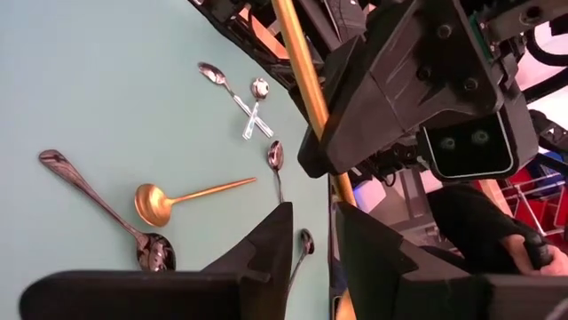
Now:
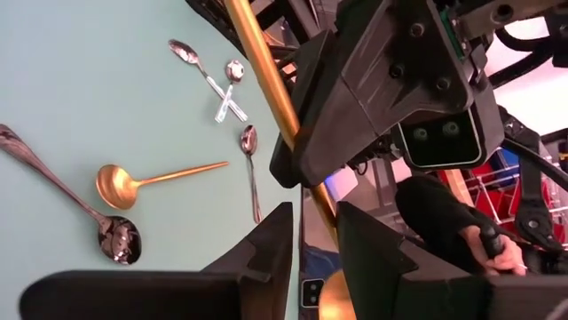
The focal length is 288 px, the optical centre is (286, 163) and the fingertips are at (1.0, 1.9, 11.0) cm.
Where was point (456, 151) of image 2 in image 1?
[486, 161]
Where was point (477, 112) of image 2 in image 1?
[507, 119]
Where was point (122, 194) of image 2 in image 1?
[158, 211]
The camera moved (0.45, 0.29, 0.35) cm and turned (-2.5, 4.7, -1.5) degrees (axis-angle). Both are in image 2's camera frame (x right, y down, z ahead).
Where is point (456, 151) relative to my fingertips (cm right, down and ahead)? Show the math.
Match in image 1: (486, 161)
Lens distortion: small
With the camera's turn undone = (486, 161) rotated by (2.5, -4.7, 1.5) degrees = (453, 154)
Disparity in x = 453 - 456 = -3 px, too small to triangulate
Estimated depth: about 16.3 cm
Right of the camera = (x - centre x) * depth / focal length = (456 - 286) * 16.3 / 288 = 9.6 cm
Down from the camera = (y - centre y) * depth / focal length = (151 - 163) * 16.3 / 288 = -0.7 cm
From the fingertips = (right, down, depth) - fingertips = (9.6, -0.7, 16.3) - (1.0, 1.9, 11.0) = (8.6, -2.6, 5.3) cm
Between the fingers? no
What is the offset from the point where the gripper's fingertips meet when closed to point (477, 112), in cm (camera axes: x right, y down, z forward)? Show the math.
Match in image 1: (507, 119)
Lens distortion: small
With the camera's turn undone = (507, 119) rotated by (2.5, -4.7, 1.5) degrees = (474, 114)
Disparity in x = 474 - 477 = -3 px, too small to triangulate
Estimated depth: about 14.7 cm
Right of the camera = (x - centre x) * depth / focal length = (477 - 286) * 14.7 / 288 = 9.7 cm
Down from the camera = (y - centre y) * depth / focal length = (112 - 163) * 14.7 / 288 = -2.6 cm
From the fingertips = (right, down, depth) - fingertips = (9.7, -2.6, 14.7) - (1.0, 1.9, 11.0) = (8.7, -4.5, 3.7) cm
Between the fingers? no
